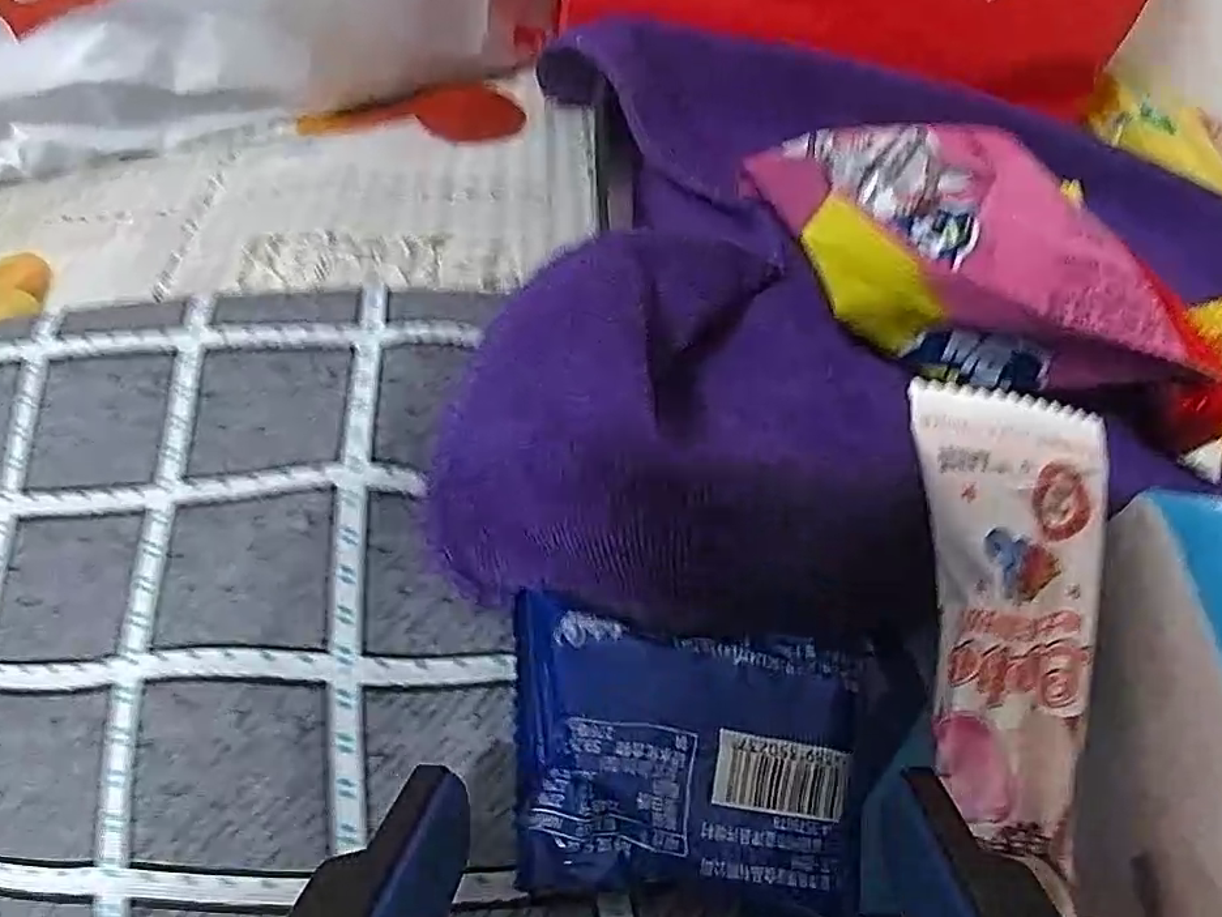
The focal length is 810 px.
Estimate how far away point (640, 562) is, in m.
0.131
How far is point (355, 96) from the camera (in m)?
0.229
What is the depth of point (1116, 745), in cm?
12.2
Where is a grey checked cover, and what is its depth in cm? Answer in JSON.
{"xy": [55, 632], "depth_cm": 12.1}
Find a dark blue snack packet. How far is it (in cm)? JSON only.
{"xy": [701, 762], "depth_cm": 12.3}
